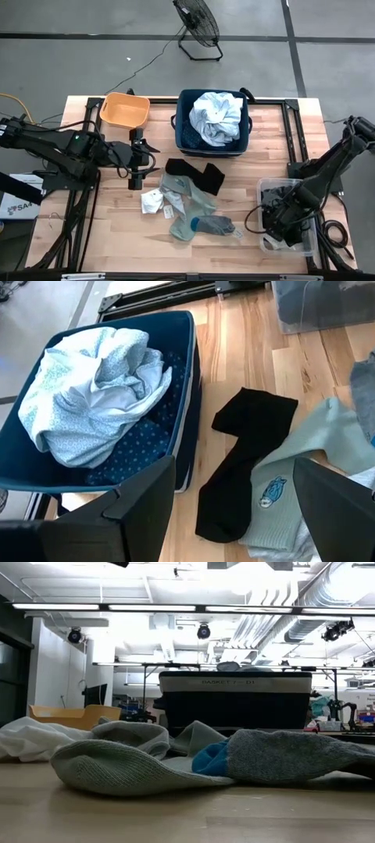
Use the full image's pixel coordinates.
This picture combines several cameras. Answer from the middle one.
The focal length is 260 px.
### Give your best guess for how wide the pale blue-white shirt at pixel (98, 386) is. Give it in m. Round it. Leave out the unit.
0.23

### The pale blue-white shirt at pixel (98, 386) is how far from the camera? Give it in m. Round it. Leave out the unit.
0.34

